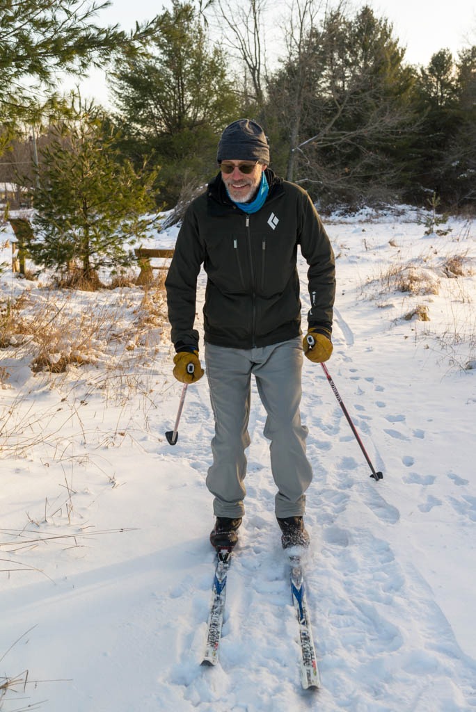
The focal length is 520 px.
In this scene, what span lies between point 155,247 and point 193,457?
13.0 m

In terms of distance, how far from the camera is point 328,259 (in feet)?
9.30

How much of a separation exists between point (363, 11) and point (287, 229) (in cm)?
2728

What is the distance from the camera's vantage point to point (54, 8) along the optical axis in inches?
189

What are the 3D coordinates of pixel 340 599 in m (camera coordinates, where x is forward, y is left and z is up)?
(2.47, -0.49, -1.15)

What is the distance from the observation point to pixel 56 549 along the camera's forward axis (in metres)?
2.75

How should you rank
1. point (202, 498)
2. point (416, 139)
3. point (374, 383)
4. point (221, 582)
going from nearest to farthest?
point (221, 582), point (202, 498), point (374, 383), point (416, 139)

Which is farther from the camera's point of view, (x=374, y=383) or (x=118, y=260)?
(x=118, y=260)

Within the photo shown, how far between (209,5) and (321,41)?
1808 centimetres

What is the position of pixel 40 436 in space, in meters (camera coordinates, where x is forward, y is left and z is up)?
(3.94, 1.49, -0.61)

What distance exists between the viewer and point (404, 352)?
6160 mm

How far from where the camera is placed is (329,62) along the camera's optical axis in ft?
74.0

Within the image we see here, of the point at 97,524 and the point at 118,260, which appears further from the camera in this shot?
the point at 118,260

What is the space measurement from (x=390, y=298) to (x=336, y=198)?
2053cm

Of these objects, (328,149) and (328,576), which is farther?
(328,149)

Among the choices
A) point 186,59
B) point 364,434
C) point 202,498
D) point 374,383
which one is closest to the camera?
point 202,498

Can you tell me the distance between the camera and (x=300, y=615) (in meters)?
2.34

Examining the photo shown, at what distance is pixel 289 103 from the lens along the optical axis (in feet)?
72.4

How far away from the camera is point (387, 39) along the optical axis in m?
25.4

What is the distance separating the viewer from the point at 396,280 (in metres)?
9.37

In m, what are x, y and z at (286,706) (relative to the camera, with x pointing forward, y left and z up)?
(1.92, -0.18, -1.29)

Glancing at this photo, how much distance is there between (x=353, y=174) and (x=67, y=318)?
23.0 meters

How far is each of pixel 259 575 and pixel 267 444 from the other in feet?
5.12
